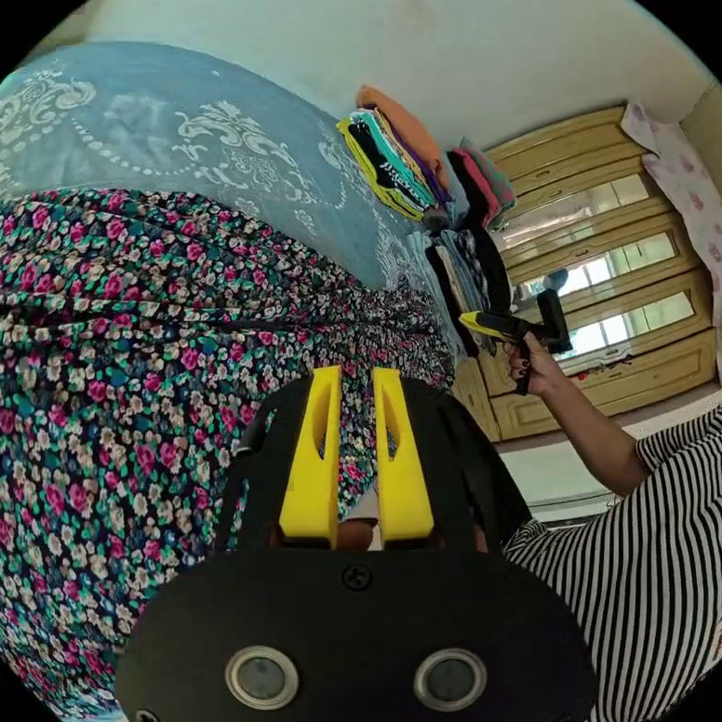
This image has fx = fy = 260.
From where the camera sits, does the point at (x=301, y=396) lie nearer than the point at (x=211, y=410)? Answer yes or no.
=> Yes
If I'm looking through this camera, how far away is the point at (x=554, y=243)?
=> 47.6 inches
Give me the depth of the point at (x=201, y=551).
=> 5.9 inches
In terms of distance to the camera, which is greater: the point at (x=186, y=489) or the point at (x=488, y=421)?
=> The point at (x=488, y=421)
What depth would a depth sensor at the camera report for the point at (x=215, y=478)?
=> 7.3 inches
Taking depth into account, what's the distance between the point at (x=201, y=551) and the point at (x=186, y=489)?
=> 2.1 inches
